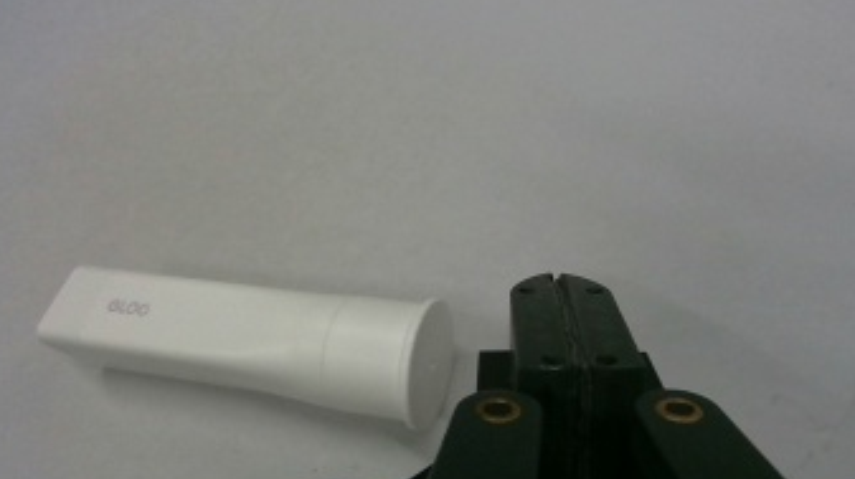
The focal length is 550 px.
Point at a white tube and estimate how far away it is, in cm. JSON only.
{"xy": [257, 343], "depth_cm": 11.1}
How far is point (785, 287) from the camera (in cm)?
12.5
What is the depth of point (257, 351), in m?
0.111
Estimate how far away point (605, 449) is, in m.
0.076
